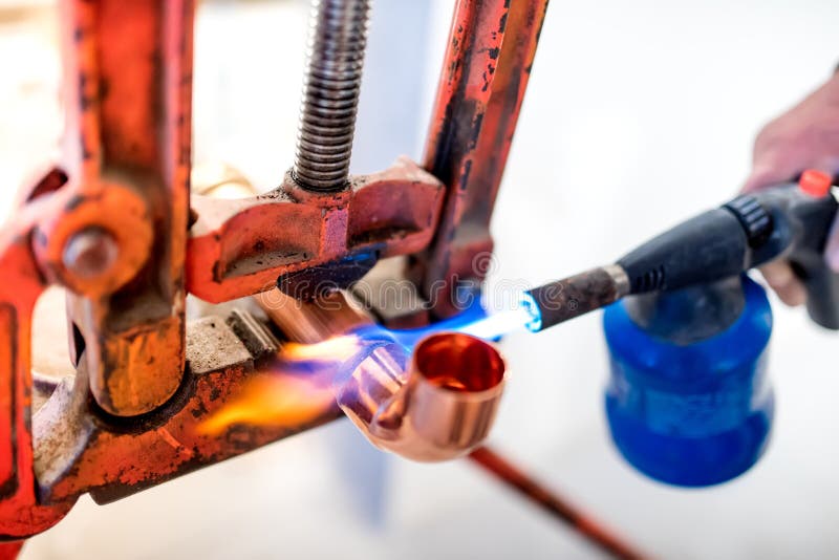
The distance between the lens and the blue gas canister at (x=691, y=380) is 547 millimeters.
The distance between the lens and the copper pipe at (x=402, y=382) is 425 millimeters.
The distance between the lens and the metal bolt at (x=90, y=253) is 371 millimeters.
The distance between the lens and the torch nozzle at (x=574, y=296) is 462 millimeters.
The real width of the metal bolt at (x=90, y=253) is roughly 17 millimeters.
